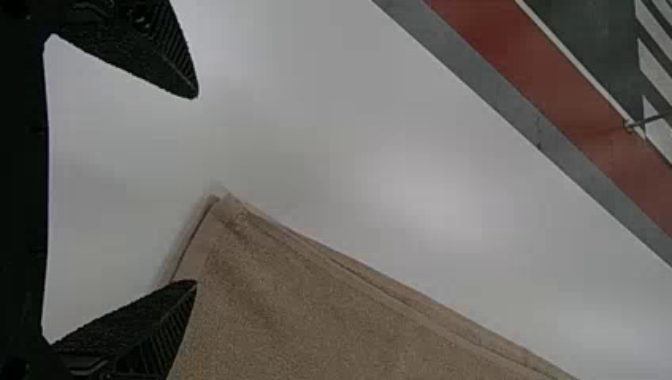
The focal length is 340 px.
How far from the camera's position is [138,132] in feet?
0.844

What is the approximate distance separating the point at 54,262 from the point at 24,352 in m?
0.158

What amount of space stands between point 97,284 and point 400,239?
0.255 m

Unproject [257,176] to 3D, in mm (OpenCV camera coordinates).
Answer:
(-67, -10, 293)

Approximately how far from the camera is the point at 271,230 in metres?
0.276

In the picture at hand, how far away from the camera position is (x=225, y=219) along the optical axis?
0.263m

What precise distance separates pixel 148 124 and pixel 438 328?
320 millimetres

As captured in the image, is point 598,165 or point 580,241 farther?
point 598,165

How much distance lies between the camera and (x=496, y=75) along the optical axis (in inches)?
84.49

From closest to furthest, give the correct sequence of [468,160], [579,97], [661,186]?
[468,160]
[579,97]
[661,186]

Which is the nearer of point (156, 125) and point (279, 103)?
point (156, 125)

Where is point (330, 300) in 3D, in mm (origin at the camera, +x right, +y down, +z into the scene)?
(-5, 95, 292)

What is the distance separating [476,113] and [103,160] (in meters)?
0.436

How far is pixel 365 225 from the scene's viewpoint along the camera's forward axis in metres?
0.333

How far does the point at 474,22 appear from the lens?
2.169 m

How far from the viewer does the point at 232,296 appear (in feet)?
0.831

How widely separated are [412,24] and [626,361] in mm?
1776

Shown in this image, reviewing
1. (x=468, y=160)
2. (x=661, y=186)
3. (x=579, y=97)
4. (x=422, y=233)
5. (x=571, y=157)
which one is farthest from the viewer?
(x=661, y=186)

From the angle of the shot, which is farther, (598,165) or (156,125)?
(598,165)

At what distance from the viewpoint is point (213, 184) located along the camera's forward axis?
27.4 centimetres

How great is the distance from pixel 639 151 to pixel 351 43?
368.0 centimetres

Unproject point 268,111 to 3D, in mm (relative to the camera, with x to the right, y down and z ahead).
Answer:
(-62, -71, 316)

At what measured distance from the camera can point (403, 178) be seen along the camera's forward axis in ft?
1.228
